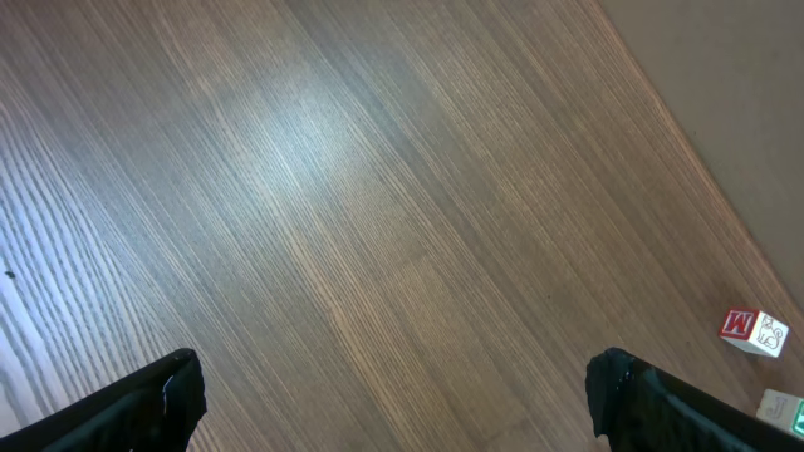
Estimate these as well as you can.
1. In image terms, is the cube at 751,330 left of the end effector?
No.
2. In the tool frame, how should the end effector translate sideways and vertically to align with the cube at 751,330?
Right 30 cm; down 16 cm.
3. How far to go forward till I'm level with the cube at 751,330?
Approx. 20 cm.
